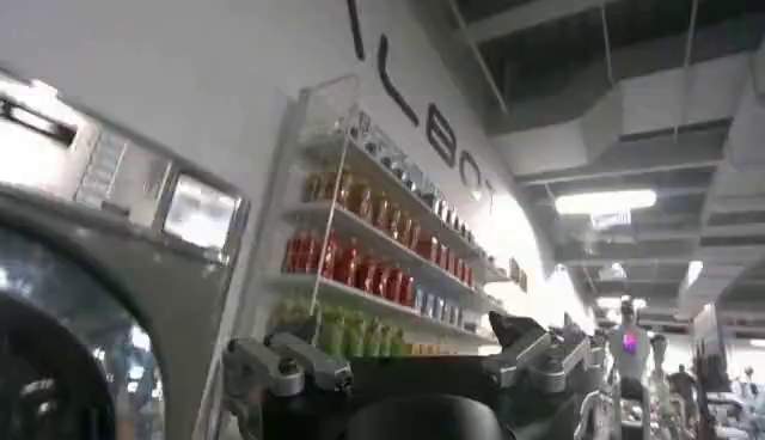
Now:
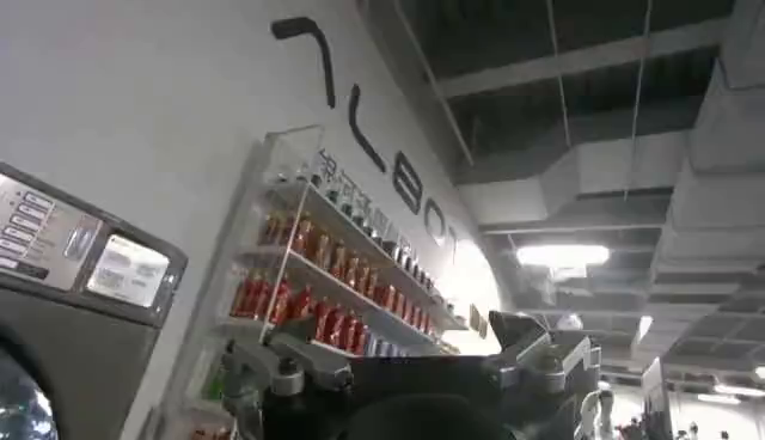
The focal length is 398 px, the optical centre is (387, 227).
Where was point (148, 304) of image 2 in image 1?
[221, 244]
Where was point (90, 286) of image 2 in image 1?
[167, 226]
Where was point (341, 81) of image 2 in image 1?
[368, 32]
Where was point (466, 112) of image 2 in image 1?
[498, 58]
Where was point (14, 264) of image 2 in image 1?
[99, 203]
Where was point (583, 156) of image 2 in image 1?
[628, 92]
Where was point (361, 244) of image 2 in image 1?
[402, 197]
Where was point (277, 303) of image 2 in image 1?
[327, 257]
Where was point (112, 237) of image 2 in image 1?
[182, 177]
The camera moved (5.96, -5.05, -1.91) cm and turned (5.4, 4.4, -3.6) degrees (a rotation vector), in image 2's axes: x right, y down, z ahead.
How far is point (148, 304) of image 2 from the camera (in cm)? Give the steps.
Same point in image 1: (221, 244)
Lens distortion: small
With the camera's turn undone = (221, 244) rotated by (-5.4, -4.4, 3.6) degrees = (180, 271)
Shift in y = 271 - 304 = -33 px
Pixels from centre = 271 - 227 = 44 px
Depth = (focal length · move down - pixels from centre · move ahead) / shift = (398 · (-5.05) - 44 · (-1.91)) / (-33) = (-2009.9 - (-84.04)) / (-33) = -1925.86 / (-33) = 58.4 cm
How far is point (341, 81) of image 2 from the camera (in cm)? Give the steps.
Same point in image 1: (368, 32)
Lens distortion: small
With the camera's turn undone = (368, 32) rotated by (-5.4, -4.4, 3.6) degrees = (349, 74)
Shift in x = 349 - 341 = 8 px, too small to triangulate
Estimated depth ≈ 269.9 cm
